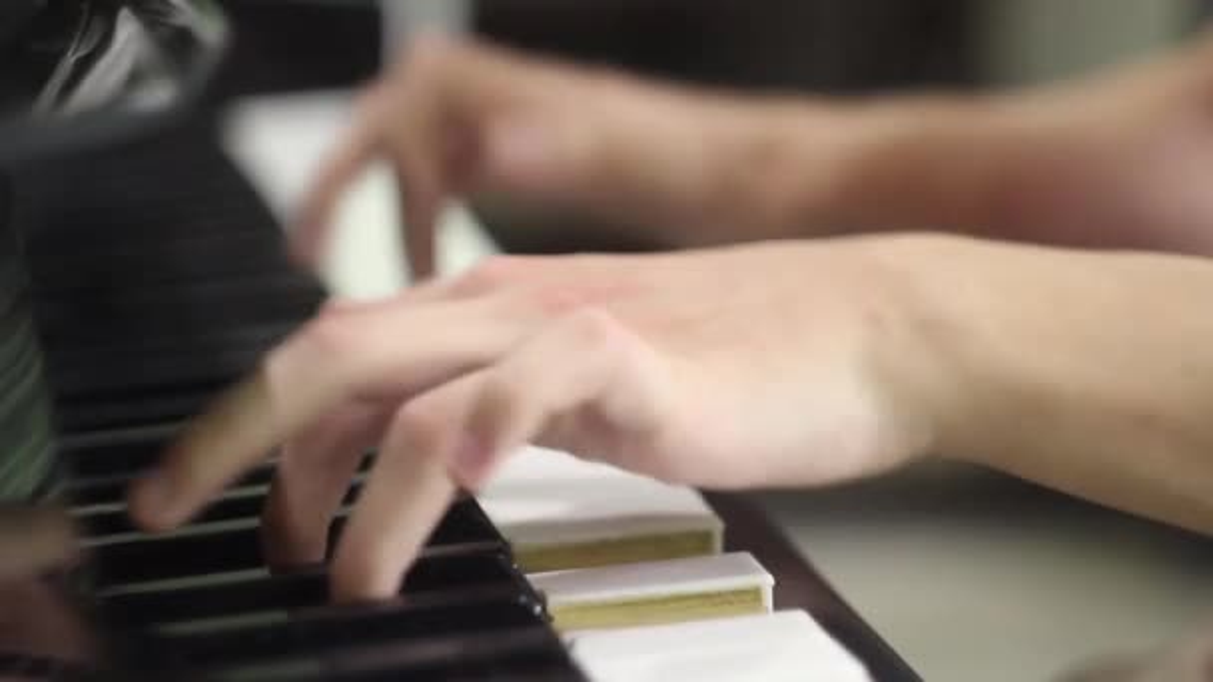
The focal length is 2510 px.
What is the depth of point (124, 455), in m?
0.598
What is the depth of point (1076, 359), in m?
0.585
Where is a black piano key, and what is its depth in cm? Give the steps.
Pixel: (300, 589)
Endpoints: (100, 609), (511, 569)
Span in pixels = √((511 - 100)² + (609 - 569)²) = 413 px
Physical span ≈ 8.8 cm
Distance = focal length × physical span / span in pixels = 2510 × 8.8 / 413 = 53.5 cm
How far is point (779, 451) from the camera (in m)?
0.571
